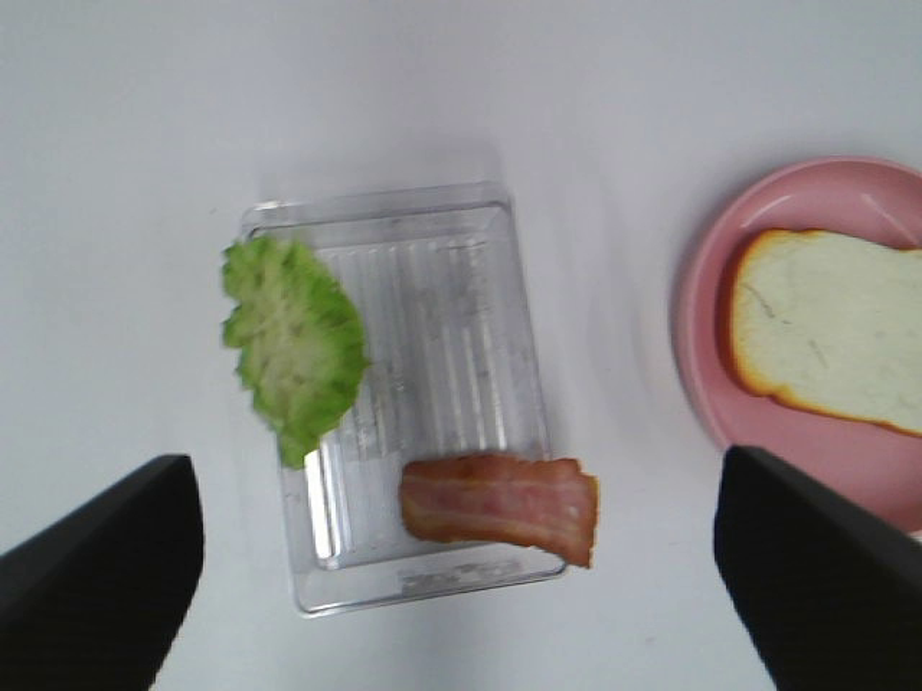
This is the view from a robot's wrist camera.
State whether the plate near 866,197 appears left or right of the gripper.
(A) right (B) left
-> A
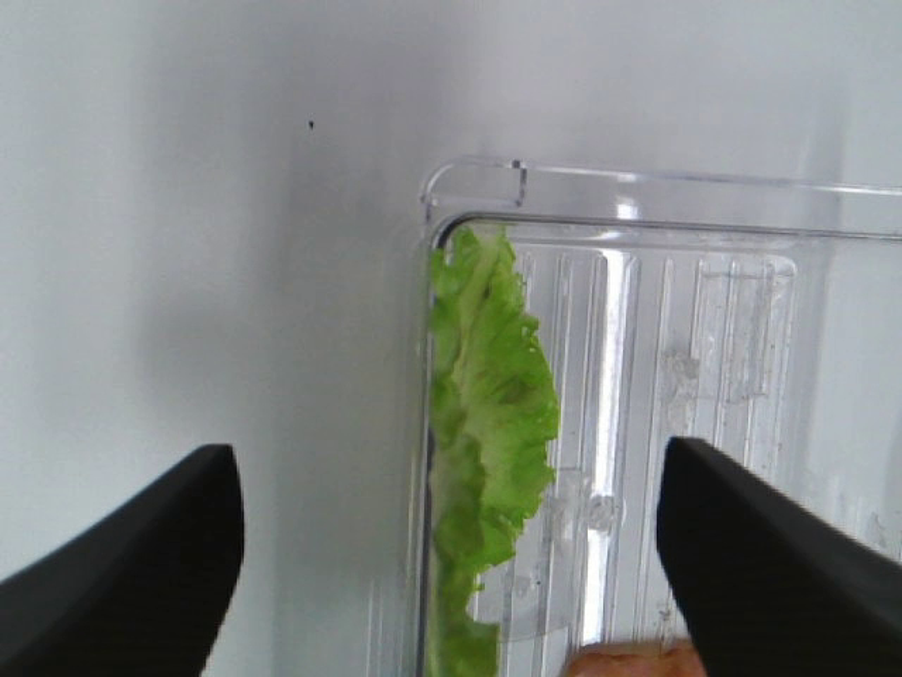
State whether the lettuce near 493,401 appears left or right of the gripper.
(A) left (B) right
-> B
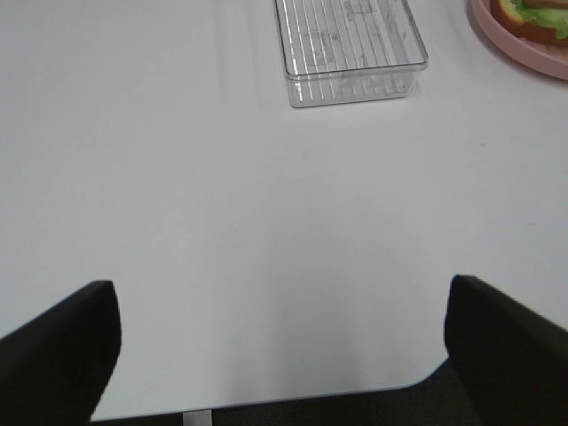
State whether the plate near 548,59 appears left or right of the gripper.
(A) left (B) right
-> B
